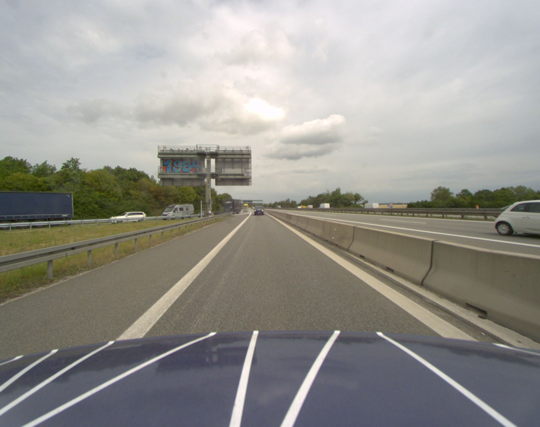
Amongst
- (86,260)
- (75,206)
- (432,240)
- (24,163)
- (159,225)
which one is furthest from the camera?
(24,163)

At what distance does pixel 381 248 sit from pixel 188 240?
9.46 meters

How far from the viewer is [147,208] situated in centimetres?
4264

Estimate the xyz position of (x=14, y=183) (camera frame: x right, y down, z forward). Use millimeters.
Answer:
(-33920, -3897, 29676)

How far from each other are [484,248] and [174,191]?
168ft

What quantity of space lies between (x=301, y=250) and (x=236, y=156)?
1189 inches

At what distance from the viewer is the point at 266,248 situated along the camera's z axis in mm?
9420

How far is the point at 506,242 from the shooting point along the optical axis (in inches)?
391

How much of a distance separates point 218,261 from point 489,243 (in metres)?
10.4

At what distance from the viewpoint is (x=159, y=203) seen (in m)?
47.4

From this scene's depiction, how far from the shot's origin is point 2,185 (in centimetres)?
2947

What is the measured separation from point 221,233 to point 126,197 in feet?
113

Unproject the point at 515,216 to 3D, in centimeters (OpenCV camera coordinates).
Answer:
(1013, 10, 1067)

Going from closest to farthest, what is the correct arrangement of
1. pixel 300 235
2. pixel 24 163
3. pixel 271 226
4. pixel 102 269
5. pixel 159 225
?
pixel 102 269 → pixel 300 235 → pixel 271 226 → pixel 159 225 → pixel 24 163

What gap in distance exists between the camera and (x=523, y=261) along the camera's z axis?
6.94 metres

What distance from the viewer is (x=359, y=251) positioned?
7277mm

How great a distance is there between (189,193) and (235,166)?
74.8ft

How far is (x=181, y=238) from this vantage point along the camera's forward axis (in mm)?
13981

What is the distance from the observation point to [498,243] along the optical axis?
970 centimetres

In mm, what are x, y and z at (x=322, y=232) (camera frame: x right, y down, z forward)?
(2411, 883, 11544)

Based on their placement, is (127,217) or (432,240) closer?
(432,240)

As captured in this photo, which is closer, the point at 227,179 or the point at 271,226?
the point at 271,226

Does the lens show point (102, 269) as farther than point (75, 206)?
No
